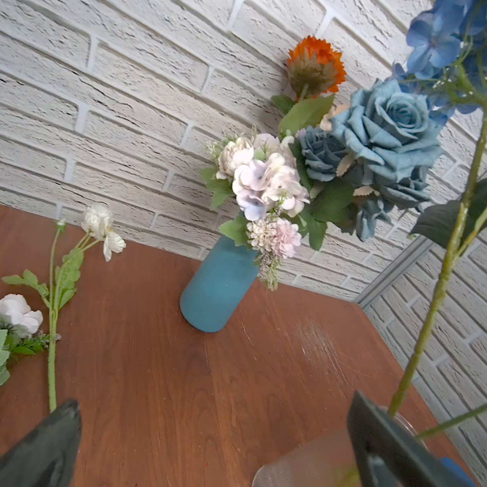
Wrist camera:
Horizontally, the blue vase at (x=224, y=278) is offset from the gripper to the right.
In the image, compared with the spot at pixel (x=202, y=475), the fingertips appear higher.
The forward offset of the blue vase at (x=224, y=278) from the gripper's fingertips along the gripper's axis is 0.31 metres.
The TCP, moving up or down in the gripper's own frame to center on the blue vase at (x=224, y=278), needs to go 0.14 metres down.
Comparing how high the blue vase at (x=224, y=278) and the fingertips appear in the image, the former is higher.
